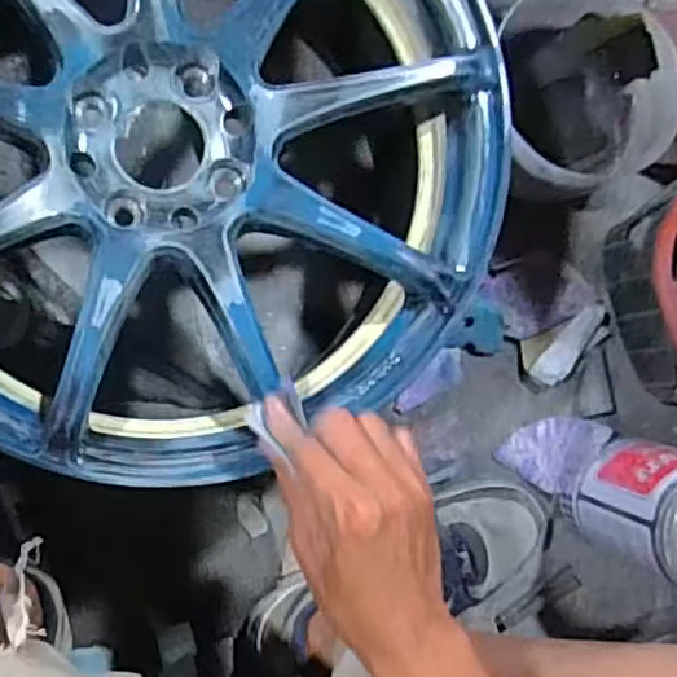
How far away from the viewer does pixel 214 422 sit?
0.508 metres

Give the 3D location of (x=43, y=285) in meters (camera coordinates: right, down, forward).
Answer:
(-0.251, -0.044, 0.630)

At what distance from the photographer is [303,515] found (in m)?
0.438

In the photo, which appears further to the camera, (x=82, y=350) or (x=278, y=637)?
(x=278, y=637)

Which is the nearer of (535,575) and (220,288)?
(220,288)

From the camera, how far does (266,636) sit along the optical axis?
0.623 m

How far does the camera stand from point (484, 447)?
72.4 cm

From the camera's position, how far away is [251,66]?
511mm

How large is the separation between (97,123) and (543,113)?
1.298 feet

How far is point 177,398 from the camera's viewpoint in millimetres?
652

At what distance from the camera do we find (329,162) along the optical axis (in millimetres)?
692

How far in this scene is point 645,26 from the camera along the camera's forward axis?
69.2 centimetres

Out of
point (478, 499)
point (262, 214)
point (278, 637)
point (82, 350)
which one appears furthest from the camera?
point (478, 499)

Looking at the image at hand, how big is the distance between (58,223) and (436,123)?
264mm

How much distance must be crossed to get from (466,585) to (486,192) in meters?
0.326

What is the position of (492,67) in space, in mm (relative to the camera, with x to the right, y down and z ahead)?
(88, -166, 535)

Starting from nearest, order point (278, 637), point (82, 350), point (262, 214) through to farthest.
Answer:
point (82, 350), point (262, 214), point (278, 637)

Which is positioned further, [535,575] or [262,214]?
[535,575]

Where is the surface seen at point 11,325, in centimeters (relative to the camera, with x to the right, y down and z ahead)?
(-27.2, -1.0, 60.9)

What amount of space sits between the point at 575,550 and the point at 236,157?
18.58 inches

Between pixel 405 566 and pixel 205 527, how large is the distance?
283mm

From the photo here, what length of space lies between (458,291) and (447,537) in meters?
0.239

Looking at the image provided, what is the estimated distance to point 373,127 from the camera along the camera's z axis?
27.56 inches
